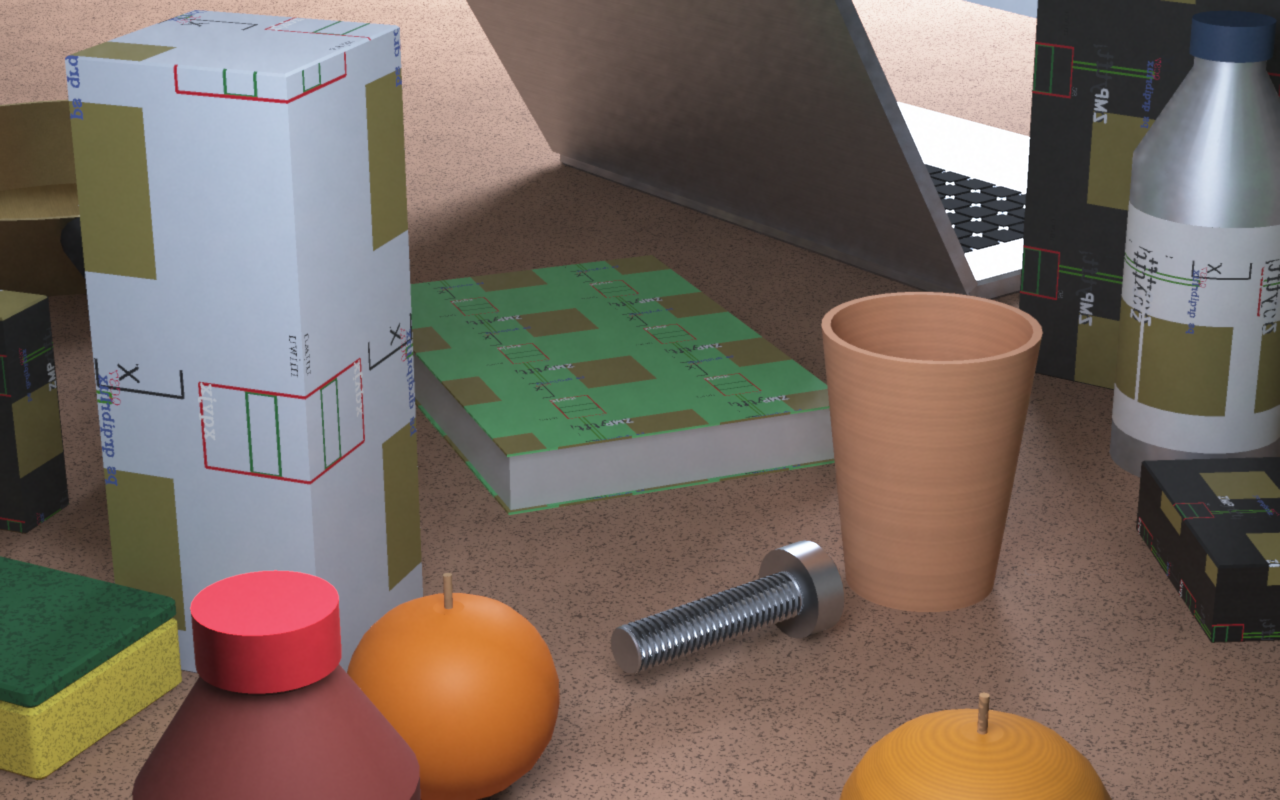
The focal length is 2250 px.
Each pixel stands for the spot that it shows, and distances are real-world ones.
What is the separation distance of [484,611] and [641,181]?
629 mm

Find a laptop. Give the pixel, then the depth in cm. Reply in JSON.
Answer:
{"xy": [770, 131], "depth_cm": 108.1}

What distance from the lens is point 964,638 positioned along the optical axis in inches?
29.26

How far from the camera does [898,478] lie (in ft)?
2.43

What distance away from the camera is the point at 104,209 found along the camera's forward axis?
26.46 inches

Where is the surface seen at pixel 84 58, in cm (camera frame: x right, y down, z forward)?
(-16.2, -10.0, 65.7)

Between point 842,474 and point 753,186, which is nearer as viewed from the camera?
point 842,474

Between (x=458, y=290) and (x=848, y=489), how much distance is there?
0.991 ft

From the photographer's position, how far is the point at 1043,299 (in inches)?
37.91

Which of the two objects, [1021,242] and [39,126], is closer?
[1021,242]

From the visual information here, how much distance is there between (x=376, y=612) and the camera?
0.73 meters

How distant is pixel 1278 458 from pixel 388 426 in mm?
324

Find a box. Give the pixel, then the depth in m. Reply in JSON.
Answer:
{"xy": [251, 306], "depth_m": 0.665}

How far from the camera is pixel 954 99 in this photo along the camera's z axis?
1447 millimetres

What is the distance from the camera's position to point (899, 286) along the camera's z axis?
108.9 cm

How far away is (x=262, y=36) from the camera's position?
2.240ft

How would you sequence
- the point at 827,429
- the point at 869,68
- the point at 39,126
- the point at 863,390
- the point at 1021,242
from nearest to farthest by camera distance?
the point at 863,390 → the point at 827,429 → the point at 869,68 → the point at 1021,242 → the point at 39,126

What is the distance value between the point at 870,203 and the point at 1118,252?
0.16m

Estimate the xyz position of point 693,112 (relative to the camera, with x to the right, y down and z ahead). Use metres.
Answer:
(0.027, -0.144, 1.128)
